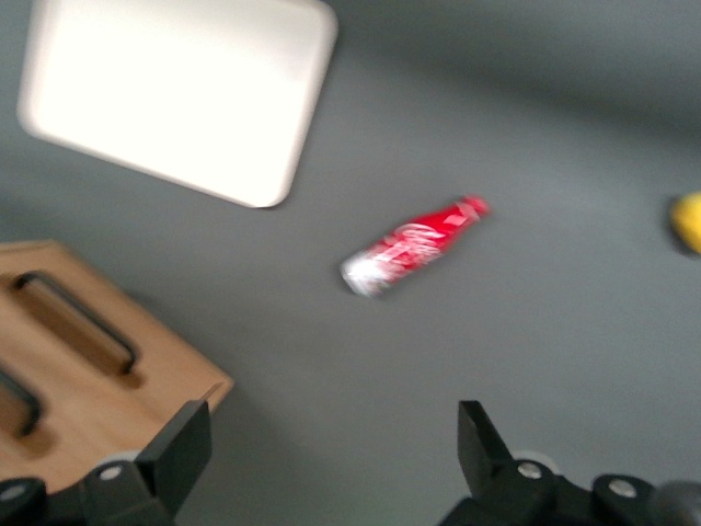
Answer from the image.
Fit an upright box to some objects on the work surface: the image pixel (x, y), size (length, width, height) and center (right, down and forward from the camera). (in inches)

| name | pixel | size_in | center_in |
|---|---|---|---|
| red soda bottle | [412, 246] | [8.0, 2.2, 1.1] | [3.3, -1.0, 21.5] |

